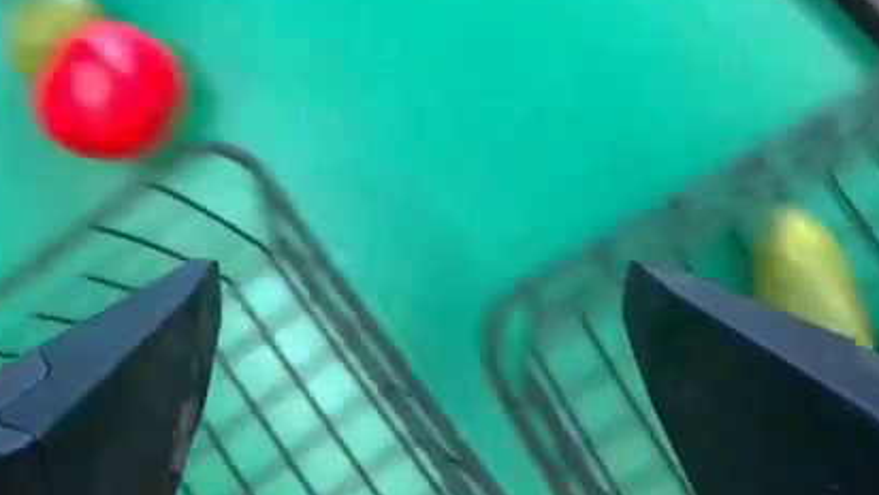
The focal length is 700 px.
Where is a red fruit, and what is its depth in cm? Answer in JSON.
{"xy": [109, 88], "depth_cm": 32.1}
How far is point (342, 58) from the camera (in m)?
0.380
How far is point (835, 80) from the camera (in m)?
0.353
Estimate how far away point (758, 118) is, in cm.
35.3
